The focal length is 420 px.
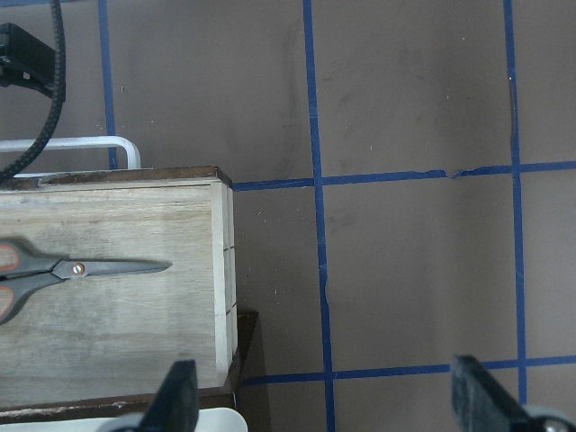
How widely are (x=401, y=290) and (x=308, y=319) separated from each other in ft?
0.391

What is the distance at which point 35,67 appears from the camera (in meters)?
0.334

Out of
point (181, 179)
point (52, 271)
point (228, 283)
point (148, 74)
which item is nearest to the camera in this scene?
point (181, 179)

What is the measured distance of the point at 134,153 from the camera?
356mm

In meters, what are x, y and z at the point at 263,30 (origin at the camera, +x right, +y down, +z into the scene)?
(-0.031, -0.221, 0.493)

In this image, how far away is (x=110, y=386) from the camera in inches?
15.07

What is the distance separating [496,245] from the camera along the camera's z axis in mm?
504

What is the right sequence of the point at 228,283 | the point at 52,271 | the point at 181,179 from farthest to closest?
the point at 52,271 > the point at 228,283 > the point at 181,179

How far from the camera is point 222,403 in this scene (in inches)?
11.77

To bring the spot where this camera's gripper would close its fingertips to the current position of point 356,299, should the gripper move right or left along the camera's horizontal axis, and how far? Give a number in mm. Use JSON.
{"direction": "right", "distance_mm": 70}

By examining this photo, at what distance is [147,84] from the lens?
1.630 ft

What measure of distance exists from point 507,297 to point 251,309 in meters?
0.311

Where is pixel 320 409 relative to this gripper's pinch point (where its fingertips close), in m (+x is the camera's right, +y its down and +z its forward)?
(0.027, 0.179, 0.353)

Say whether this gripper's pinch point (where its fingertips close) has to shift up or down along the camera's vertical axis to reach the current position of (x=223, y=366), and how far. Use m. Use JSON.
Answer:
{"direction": "down", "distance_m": 0.061}

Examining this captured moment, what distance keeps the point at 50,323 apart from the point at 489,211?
48.7 cm

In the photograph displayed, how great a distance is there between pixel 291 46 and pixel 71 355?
0.402m

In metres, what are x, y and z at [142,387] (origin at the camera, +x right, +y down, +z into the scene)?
(-0.134, 0.156, 0.382)

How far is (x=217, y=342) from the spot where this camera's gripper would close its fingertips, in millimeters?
194

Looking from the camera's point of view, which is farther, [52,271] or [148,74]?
[148,74]

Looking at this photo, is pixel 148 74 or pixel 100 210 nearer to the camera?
pixel 100 210

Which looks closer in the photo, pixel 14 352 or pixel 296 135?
pixel 14 352

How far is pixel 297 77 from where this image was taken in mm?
496

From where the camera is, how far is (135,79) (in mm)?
497

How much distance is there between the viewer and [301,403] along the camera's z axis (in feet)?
1.682

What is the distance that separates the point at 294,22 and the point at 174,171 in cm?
27.5

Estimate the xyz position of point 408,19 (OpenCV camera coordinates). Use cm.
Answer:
(14.0, -23.4, 49.2)

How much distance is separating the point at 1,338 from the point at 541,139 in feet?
2.019
